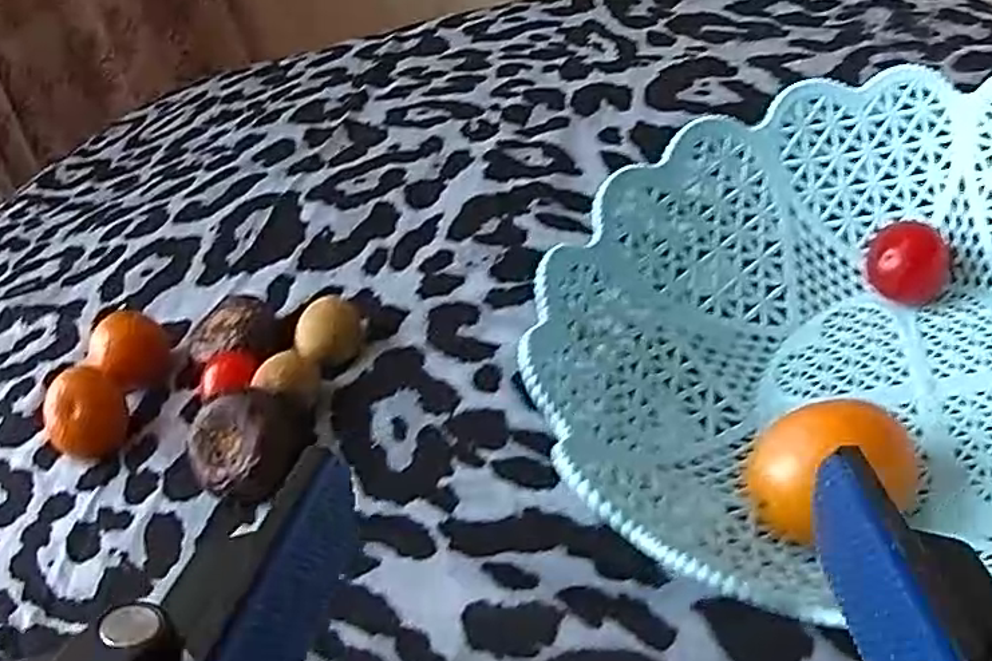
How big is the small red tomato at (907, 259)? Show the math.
Actual size ≈ 2.7 cm
Edges: (903, 304), (912, 221)
Size in the image = sqrt((912 - 903)^2 + (304 - 221)^2) = 83 px
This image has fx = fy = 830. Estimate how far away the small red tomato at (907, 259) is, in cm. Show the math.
Depth = focal length * actual size / size in the image = 830 * 2.7 / 83 = 27.0 cm
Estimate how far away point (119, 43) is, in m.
1.090
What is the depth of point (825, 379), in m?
0.245
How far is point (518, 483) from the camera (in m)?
0.245
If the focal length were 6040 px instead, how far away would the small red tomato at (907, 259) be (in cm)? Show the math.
Depth = focal length * actual size / size in the image = 6040 * 2.7 / 83 = 196.5 cm
